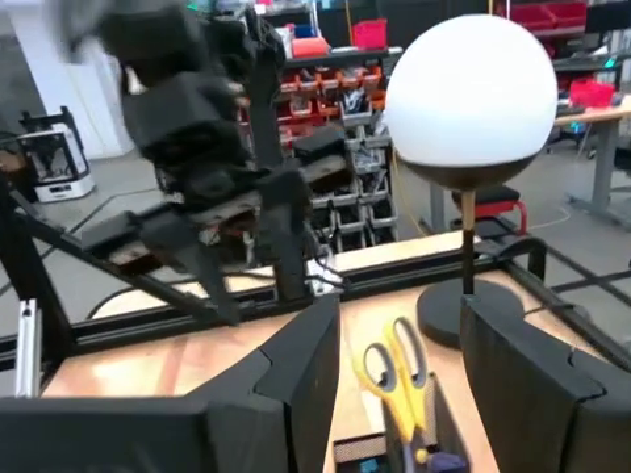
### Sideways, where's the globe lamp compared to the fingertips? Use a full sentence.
Compared with the fingertips, the globe lamp sits off to the side by 10.6 cm right.

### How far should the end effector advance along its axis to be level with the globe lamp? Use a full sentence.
Along the gripper's pointing direction, the globe lamp lies ahead of the fingertips by 36.0 cm.

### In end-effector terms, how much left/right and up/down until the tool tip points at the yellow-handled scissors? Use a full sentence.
The end effector points straight at the yellow-handled scissors after shifting 2.4 cm right and 17.3 cm down.

